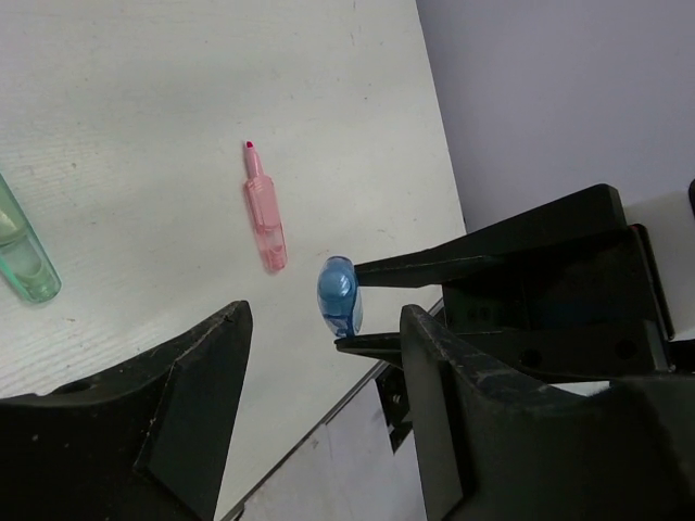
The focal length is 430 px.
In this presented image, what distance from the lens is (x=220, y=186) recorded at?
14.04 inches

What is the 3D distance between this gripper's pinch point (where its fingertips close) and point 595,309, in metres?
0.12

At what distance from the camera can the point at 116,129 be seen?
0.29 metres

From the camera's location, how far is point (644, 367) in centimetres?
15.1

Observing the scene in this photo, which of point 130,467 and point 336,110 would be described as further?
point 336,110

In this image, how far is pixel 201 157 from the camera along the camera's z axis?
0.34m

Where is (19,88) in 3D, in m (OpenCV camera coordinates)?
(-0.191, -0.105, 0.252)

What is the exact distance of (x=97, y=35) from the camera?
0.28 metres

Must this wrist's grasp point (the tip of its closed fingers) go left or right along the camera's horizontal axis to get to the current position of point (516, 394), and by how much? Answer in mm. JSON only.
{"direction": "right", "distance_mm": 34}

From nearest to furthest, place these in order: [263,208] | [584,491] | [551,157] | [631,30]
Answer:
1. [584,491]
2. [263,208]
3. [631,30]
4. [551,157]

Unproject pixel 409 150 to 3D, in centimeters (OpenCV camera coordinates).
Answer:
(9.7, -15.8, 58.9)

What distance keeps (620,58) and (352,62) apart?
1.189 feet

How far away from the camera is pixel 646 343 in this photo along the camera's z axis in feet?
0.50

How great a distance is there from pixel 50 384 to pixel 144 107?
198 mm

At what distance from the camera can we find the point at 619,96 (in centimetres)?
57.3

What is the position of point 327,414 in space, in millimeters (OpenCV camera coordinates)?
(-13, 156, 444)

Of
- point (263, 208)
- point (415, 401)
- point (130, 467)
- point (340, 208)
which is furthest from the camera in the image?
point (340, 208)

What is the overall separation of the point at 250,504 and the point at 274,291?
0.607 feet

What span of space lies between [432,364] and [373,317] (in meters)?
0.42

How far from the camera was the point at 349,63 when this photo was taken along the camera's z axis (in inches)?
19.44

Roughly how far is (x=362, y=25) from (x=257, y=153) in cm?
25.1

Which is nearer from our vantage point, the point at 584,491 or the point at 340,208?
the point at 584,491

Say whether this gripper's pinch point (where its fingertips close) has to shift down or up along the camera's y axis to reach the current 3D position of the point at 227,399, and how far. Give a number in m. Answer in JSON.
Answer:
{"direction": "down", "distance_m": 0.022}

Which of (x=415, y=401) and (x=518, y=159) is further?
(x=518, y=159)

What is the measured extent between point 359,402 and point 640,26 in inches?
22.92

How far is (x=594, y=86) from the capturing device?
1.916 feet

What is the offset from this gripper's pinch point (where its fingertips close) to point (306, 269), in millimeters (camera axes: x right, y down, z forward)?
(-27, -11, 280)
